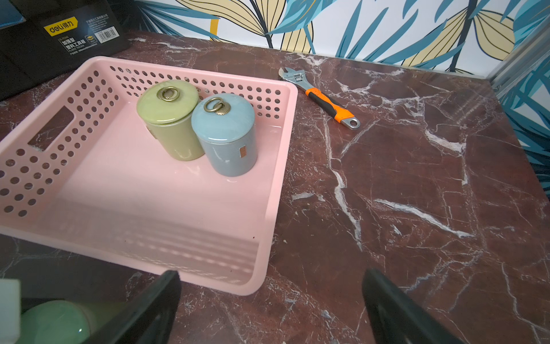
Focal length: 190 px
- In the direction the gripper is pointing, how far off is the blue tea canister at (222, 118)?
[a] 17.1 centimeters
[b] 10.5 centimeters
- a
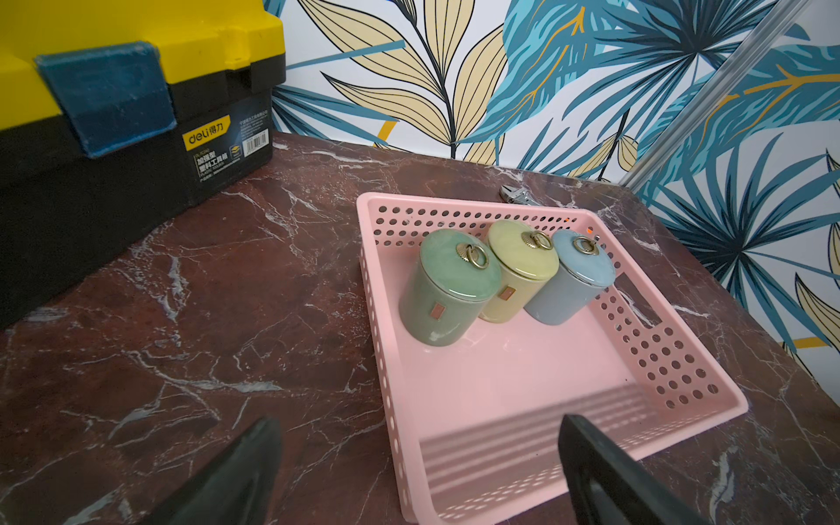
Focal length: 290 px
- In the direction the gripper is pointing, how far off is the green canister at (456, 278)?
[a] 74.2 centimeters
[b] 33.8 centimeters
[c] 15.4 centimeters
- c
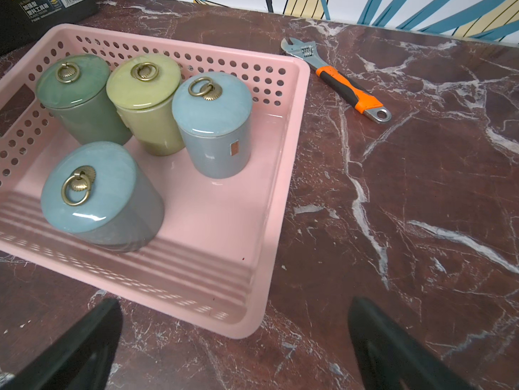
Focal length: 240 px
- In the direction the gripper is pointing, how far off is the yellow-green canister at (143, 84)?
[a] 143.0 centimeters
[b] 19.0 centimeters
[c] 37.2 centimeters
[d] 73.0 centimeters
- b
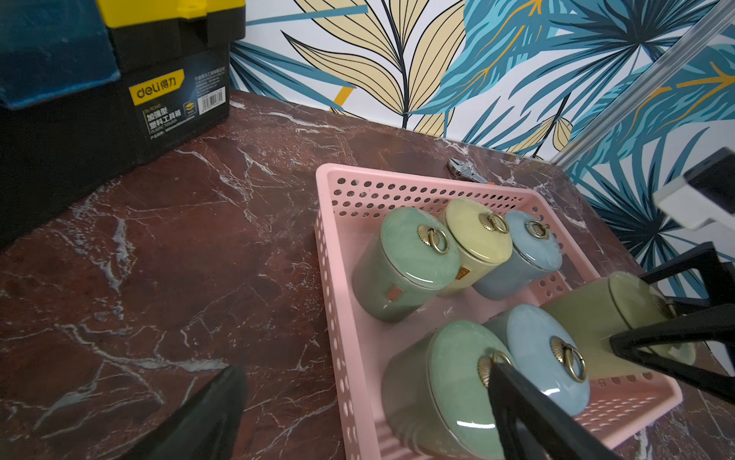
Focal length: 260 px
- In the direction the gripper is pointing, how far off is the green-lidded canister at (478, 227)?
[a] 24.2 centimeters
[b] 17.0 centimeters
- b
